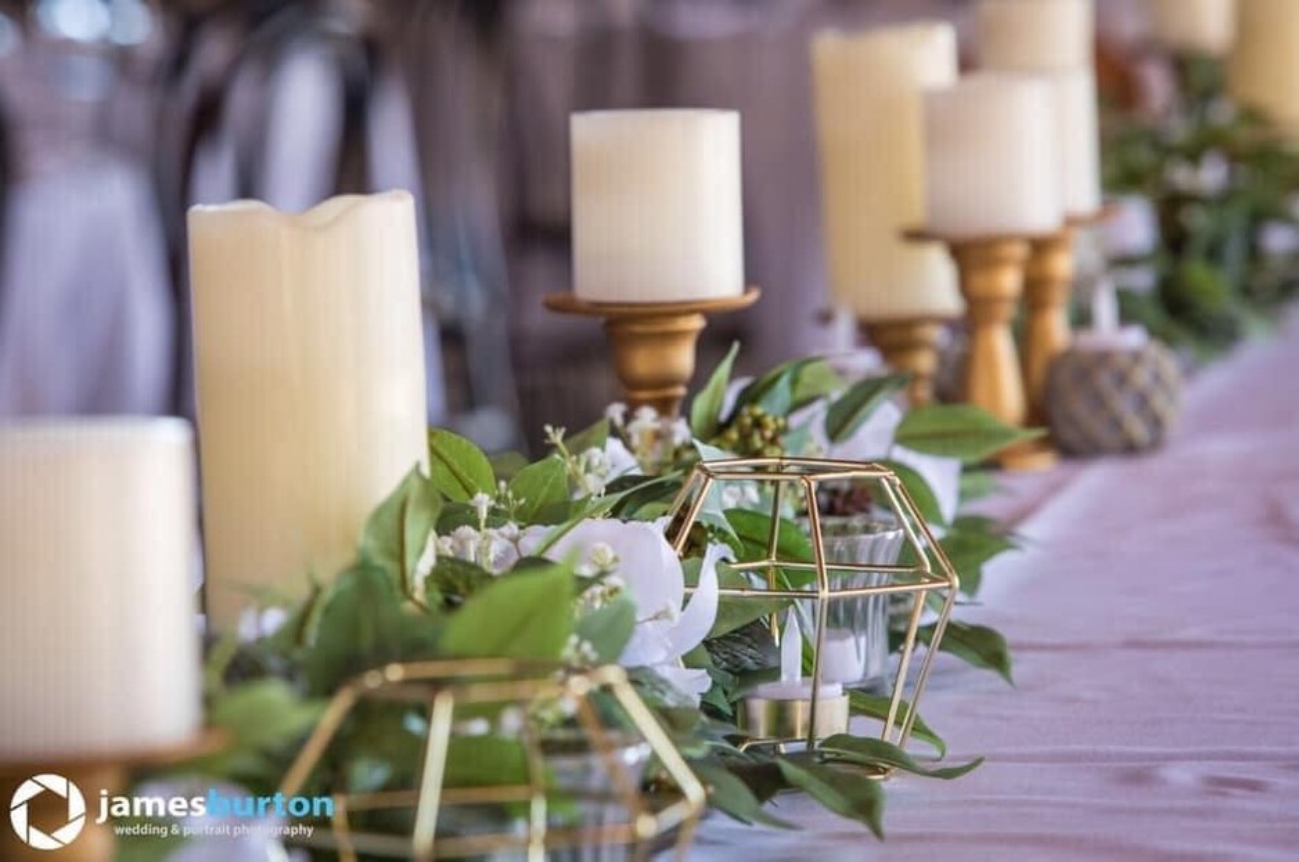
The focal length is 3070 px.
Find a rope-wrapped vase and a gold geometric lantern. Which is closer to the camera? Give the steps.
Rope-wrapped vase: at (1114, 399), depth ≈ 189.4 cm
Gold geometric lantern: at (826, 583), depth ≈ 104.4 cm
Compare the depths: 104.4 < 189.4
Closer to the camera: gold geometric lantern
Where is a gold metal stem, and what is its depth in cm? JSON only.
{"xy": [654, 343], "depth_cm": 134.1}
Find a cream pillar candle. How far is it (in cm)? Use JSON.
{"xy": [302, 383], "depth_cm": 101.7}
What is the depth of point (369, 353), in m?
1.02
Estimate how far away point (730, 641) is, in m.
1.10
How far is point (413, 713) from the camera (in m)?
0.94
